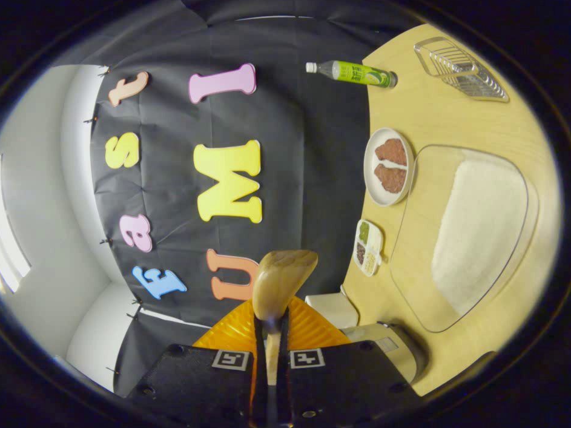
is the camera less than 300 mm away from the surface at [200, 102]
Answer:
no
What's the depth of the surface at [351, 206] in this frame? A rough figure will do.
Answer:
Roughly 719 mm.
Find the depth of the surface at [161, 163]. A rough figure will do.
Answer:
682 mm, roughly.
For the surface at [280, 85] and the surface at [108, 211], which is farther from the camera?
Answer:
That would be the surface at [108, 211].
